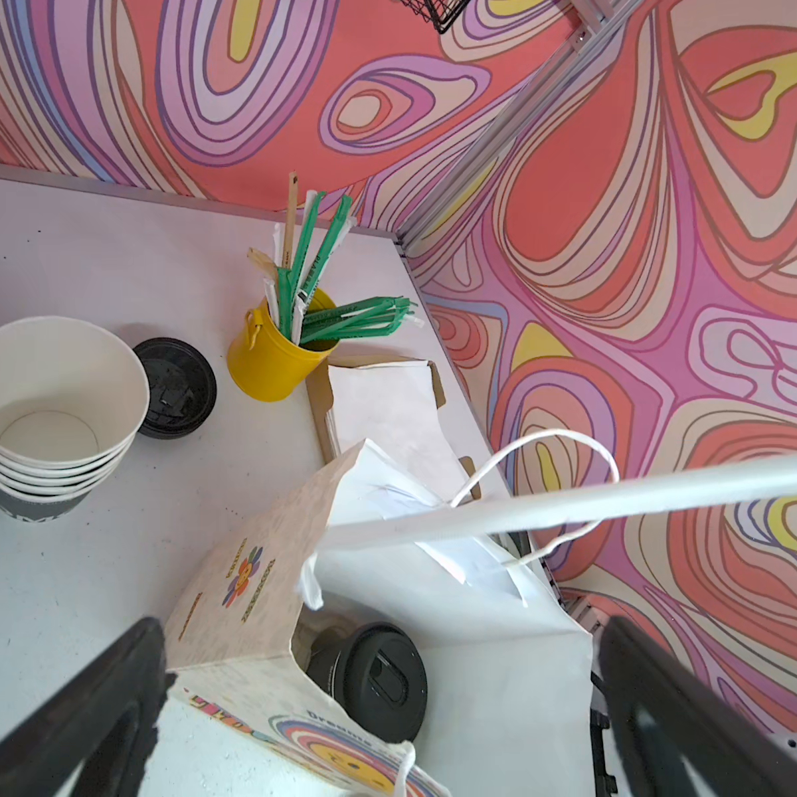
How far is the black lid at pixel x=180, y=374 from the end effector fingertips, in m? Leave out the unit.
0.427
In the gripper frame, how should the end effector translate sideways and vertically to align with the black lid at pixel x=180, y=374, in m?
left: 0.206; down: 0.106
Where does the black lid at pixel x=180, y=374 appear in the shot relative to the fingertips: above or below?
above
